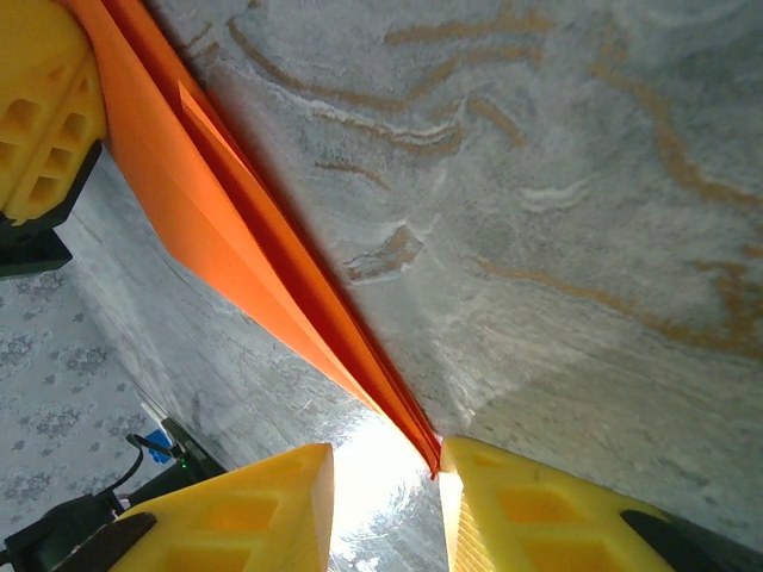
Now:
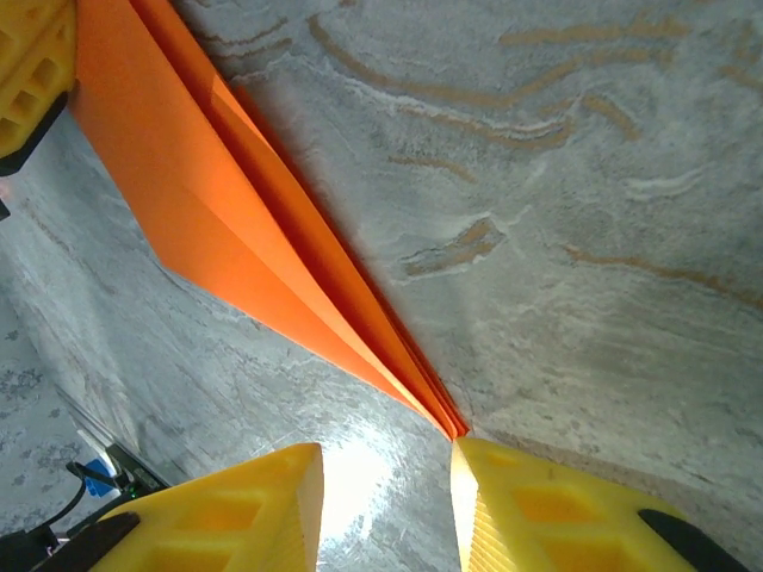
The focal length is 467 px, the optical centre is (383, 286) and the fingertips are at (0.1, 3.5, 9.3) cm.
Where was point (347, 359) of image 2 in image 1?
[319, 360]
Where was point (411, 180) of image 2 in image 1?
[337, 186]
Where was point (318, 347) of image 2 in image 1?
[295, 346]
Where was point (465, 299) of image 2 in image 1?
[401, 307]
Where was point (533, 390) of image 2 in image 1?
[472, 400]
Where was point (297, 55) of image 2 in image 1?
[226, 59]
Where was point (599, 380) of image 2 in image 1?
[527, 396]
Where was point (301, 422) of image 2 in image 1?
[295, 412]
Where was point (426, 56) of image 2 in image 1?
[326, 58]
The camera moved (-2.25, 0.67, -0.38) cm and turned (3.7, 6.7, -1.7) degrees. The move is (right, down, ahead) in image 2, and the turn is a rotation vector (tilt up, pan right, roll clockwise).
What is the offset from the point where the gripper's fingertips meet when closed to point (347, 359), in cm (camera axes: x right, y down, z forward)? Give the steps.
In image 1: (319, 360)
Lens distortion: small
Without the rotation = (319, 360) rotated by (-3.7, -6.7, 1.7) degrees = (258, 391)
Parallax in x = 258 - 347 = -89 px
Pixels from centre = 258 - 383 = -125 px
Depth = (focal length · move right - pixels from centre · move ahead) / parallax = (467 · (-2.25) - (-125) · (-0.38)) / (-89) = (-1050.75 - 47.5) / (-89) = -1098.25 / (-89) = 12.3 cm
Right of the camera = (x - centre x) · depth / focal length = (347 - 383) · 12.3 / 467 = -0.9 cm
Down from the camera = (y - centre y) · depth / focal length = (359 - 286) · 12.3 / 467 = 1.9 cm
Offset = (right, down, depth) - fingertips = (-0.9, 1.9, 12.3) - (0.1, 3.5, 9.3) = (-1.0, -1.6, 3.0) cm
Between the fingers? no
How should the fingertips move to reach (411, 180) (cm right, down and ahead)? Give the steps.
In image 1: (337, 186)
Lens distortion: small
Without the rotation = (337, 186) rotated by (-3.7, -6.7, 1.7) degrees = (284, 214)
Parallax in x = 284 - 411 = -127 px
Pixels from centre = 284 - 383 = -99 px
Depth = (focal length · move right - pixels from centre · move ahead) / parallax = (467 · (-2.25) - (-99) · (-0.38)) / (-127) = (-1050.75 - 37.62) / (-127) = -1088.37 / (-127) = 8.6 cm
Right of the camera = (x - centre x) · depth / focal length = (411 - 383) · 8.6 / 467 = 0.5 cm
Down from the camera = (y - centre y) · depth / focal length = (180 - 286) · 8.6 / 467 = -2.0 cm
Offset = (right, down, depth) - fingertips = (0.5, -2.0, 8.6) - (0.1, 3.5, 9.3) = (0.4, -5.5, -0.7) cm
Between the fingers? no
